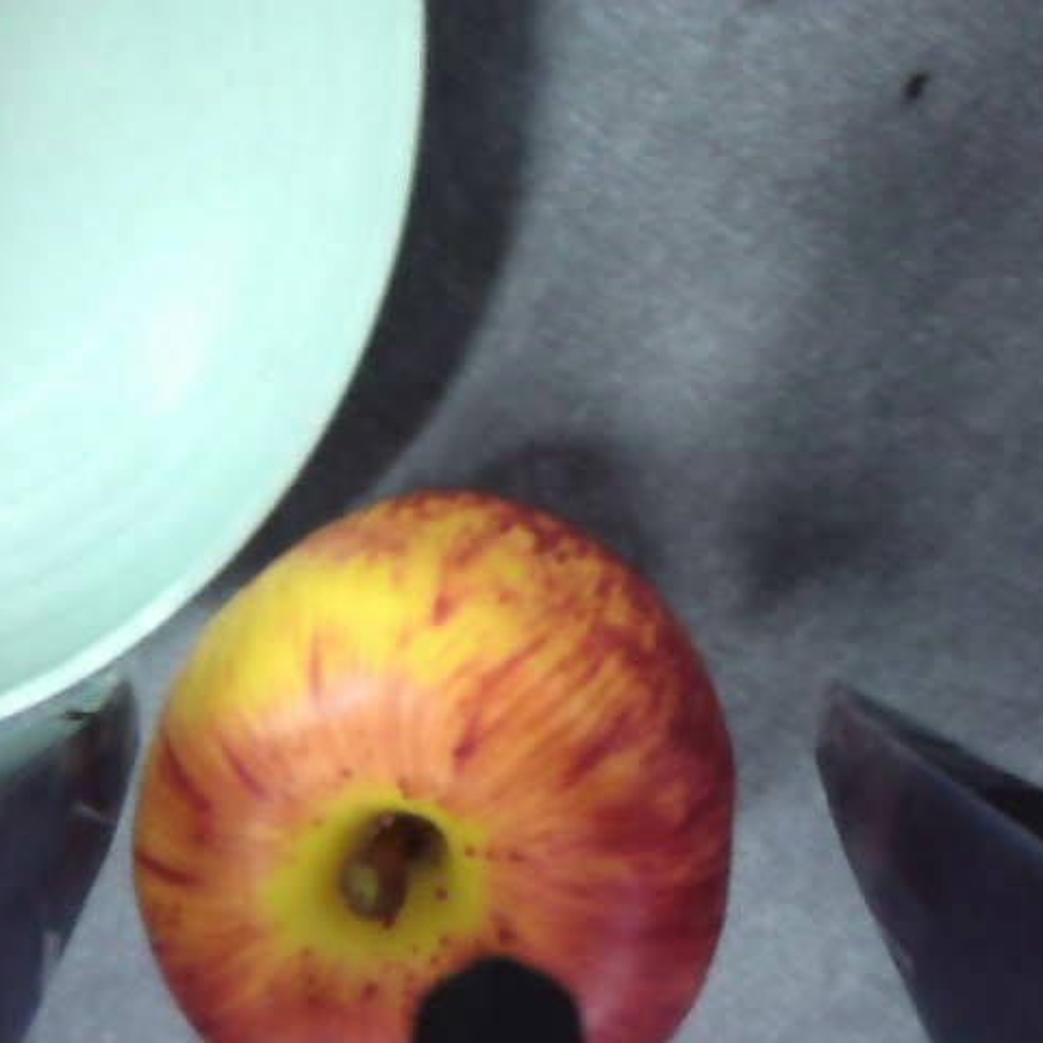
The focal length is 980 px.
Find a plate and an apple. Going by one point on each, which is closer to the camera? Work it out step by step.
Plate: at (29, 329), depth ≈ 16.3 cm
Apple: at (433, 759), depth ≈ 9.5 cm
Compare the depths: 9.5 < 16.3
Closer: apple
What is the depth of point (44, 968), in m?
0.108
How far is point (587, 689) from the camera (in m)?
0.096
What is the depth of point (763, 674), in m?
0.156
